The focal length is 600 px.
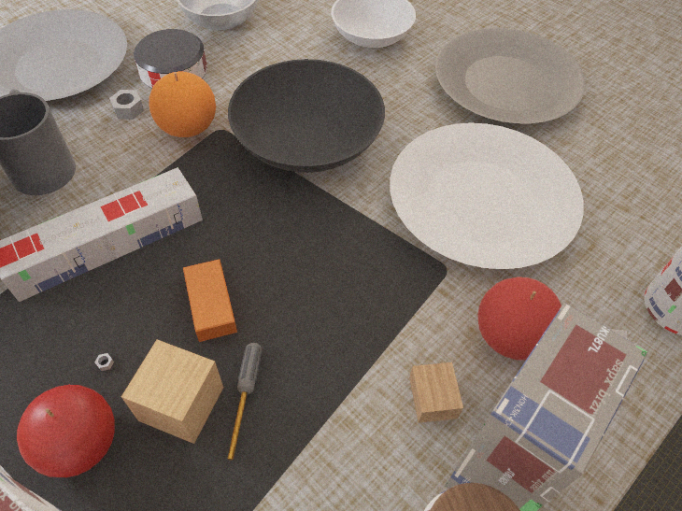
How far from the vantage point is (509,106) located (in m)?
0.736

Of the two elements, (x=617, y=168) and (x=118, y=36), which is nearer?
(x=617, y=168)

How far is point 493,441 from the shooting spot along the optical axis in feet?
1.219

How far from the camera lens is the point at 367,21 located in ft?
2.721

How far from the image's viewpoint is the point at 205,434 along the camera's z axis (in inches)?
19.63

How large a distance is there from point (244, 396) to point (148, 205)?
0.212 m

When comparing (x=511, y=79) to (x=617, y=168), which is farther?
(x=511, y=79)

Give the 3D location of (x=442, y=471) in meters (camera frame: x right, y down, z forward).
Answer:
(0.081, 0.174, 0.487)

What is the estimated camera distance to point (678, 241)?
629 mm

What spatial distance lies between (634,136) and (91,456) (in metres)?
0.663

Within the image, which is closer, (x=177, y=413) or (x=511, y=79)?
(x=177, y=413)

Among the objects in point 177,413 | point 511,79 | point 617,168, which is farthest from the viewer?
point 511,79

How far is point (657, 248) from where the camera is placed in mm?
623

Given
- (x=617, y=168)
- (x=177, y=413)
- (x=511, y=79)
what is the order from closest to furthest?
1. (x=177, y=413)
2. (x=617, y=168)
3. (x=511, y=79)

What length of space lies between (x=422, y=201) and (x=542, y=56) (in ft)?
0.979

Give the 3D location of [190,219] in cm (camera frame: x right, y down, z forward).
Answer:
(-15.4, -3.7, 61.5)

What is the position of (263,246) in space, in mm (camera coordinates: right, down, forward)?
(-78, -9, 611)

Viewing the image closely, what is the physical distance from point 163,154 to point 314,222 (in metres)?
0.197

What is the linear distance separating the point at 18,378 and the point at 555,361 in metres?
0.441

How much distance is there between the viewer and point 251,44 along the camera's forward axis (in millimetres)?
800

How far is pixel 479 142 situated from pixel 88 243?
42.8cm

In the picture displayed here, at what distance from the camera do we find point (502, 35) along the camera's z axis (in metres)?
0.798

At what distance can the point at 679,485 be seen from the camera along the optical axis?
1134 millimetres
